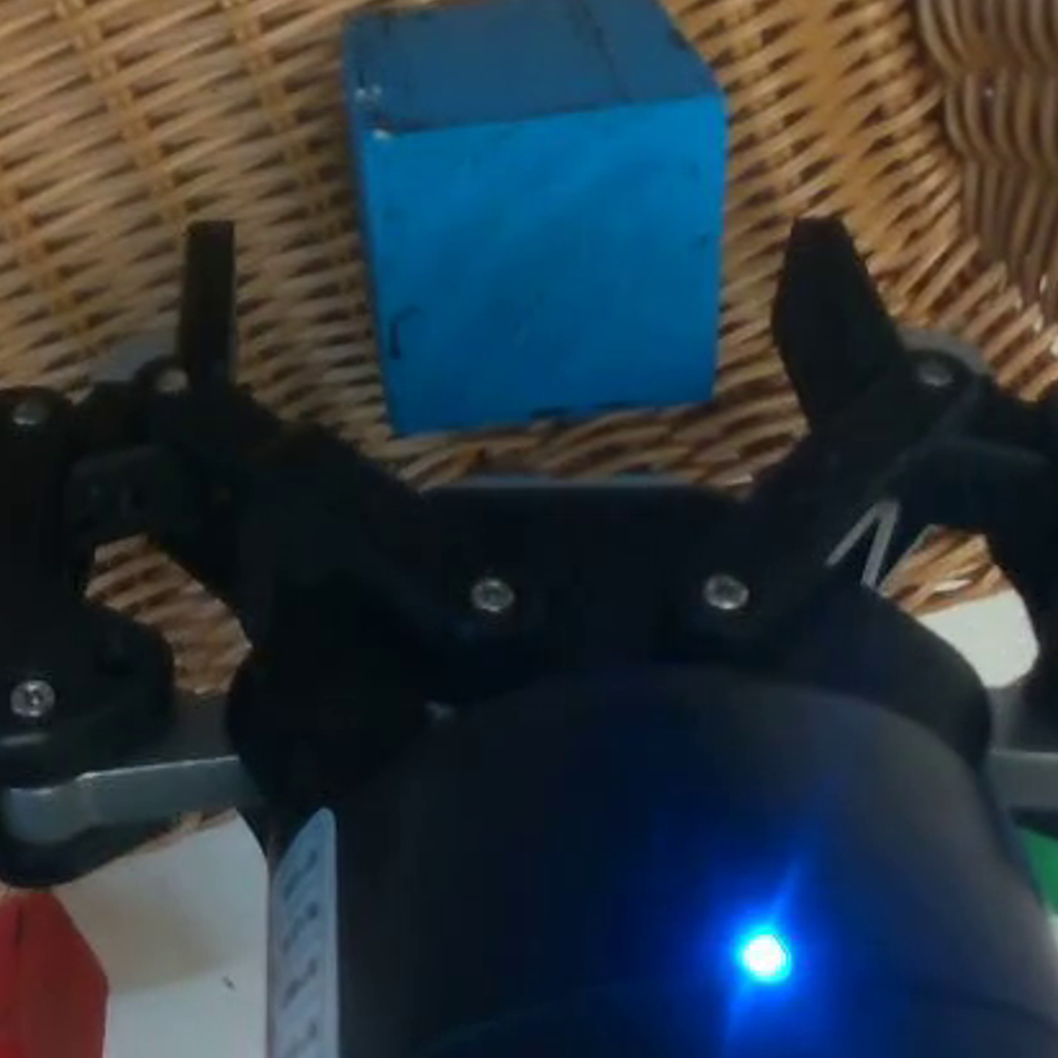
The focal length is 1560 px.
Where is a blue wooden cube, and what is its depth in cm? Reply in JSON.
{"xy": [537, 132], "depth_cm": 21.4}
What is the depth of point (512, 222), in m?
0.220
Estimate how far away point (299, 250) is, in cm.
27.8
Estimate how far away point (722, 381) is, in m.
0.292
